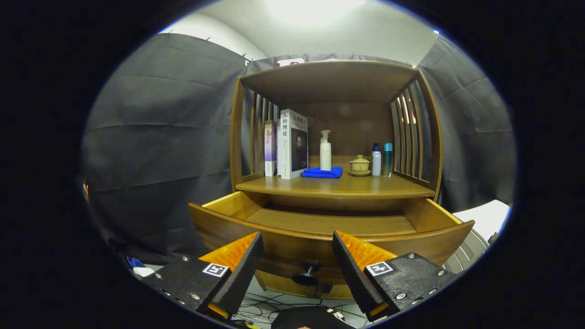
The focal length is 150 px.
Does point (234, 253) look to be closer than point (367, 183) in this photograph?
Yes

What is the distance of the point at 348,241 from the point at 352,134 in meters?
0.601

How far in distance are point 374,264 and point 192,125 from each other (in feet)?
3.475

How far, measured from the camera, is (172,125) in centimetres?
61.1

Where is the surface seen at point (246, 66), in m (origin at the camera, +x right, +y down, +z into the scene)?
(-0.511, -1.199, 1.087)

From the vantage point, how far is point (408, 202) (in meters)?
0.344

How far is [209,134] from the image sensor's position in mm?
873

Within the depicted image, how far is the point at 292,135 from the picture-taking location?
1.634 ft

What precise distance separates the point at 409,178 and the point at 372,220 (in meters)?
0.205

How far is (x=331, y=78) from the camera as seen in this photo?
375 millimetres

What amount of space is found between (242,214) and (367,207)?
38.9 centimetres

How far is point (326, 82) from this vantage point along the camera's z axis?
403 mm

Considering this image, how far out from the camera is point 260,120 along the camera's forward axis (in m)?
0.515

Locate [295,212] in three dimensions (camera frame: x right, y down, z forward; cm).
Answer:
(-0.6, 15.4, 46.2)

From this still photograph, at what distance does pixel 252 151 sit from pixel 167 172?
0.595 meters

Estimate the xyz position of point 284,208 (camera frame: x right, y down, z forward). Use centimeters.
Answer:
(-4.2, 14.9, 49.5)

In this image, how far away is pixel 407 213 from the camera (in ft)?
1.123

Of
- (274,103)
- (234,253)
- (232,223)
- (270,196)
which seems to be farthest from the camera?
(274,103)

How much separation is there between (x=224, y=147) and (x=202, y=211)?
0.880 m

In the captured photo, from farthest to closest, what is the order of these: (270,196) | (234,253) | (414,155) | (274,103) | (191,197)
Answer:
1. (191,197)
2. (274,103)
3. (270,196)
4. (414,155)
5. (234,253)

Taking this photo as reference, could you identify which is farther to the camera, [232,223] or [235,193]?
[235,193]

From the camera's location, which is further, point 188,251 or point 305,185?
point 188,251

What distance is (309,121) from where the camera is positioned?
66.9 cm
